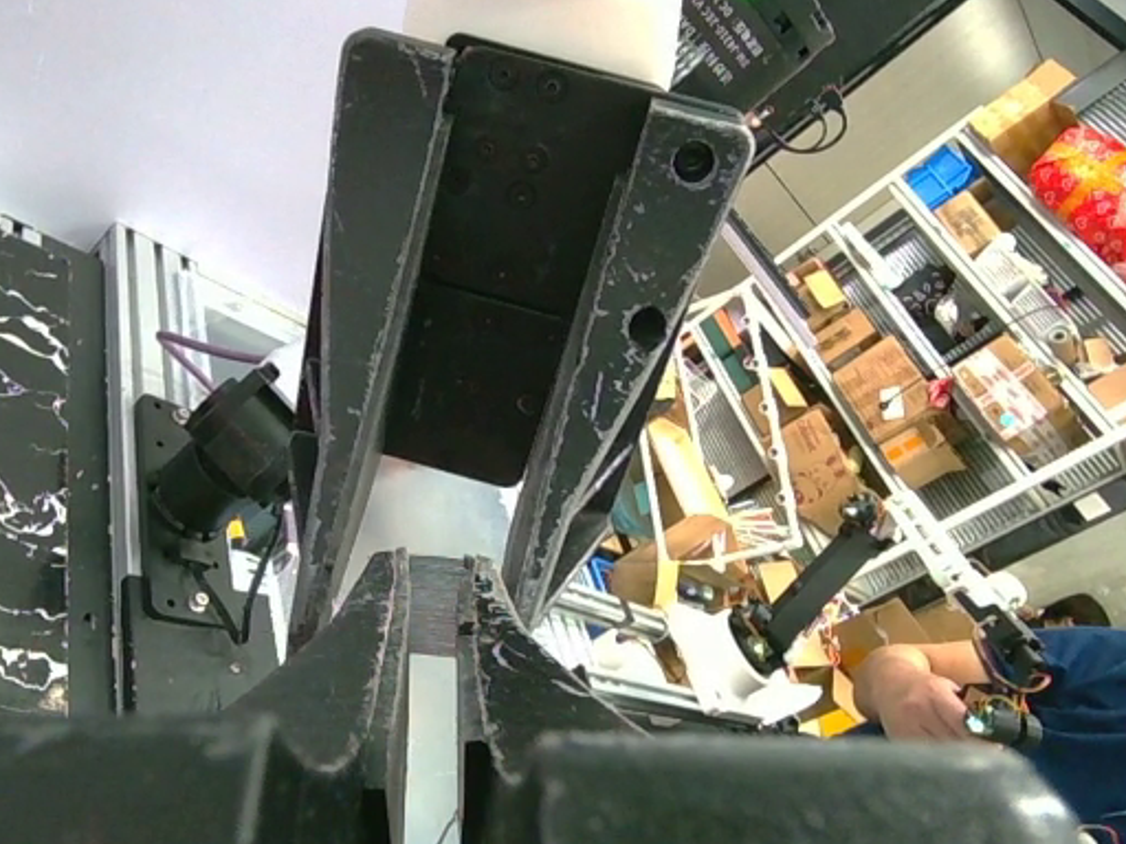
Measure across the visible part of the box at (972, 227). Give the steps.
Physical span ≈ 22.9 cm
Opposite edges: (949, 200), (987, 245)
Span in the image = √((987 - 949)² + (245 - 200)²) = 59 px
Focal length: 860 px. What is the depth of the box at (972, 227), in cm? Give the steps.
Distance = focal length · physical span / span in the image = 860 · 22.9 / 59 = 333.8 cm
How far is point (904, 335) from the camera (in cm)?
326.2
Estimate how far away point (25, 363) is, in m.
0.631
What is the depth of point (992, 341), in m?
3.081
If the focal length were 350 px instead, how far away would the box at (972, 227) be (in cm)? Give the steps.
Distance = focal length · physical span / span in the image = 350 · 22.9 / 59 = 135.8 cm
